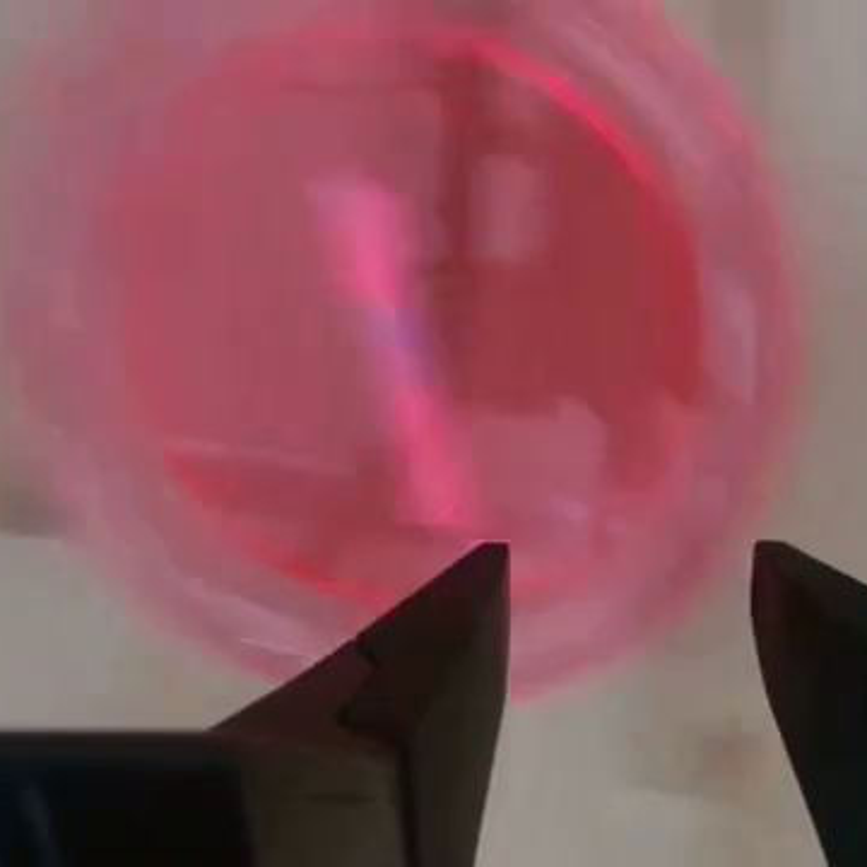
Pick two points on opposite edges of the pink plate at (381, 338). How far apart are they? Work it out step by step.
Actual span ~ 17.7 cm
Edge pixels: (8, 350), (791, 350)
Span in pixels = 791 - 8 = 783 px
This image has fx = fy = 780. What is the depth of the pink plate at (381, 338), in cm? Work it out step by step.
Distance = focal length * actual span / span in pixels = 780 * 17.7 / 783 = 17.6 cm
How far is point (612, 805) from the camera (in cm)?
20.7
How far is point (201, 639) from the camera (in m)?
0.201
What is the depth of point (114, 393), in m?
0.181
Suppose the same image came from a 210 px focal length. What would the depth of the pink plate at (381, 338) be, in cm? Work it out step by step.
Distance = focal length * actual span / span in pixels = 210 * 17.7 / 783 = 4.7 cm
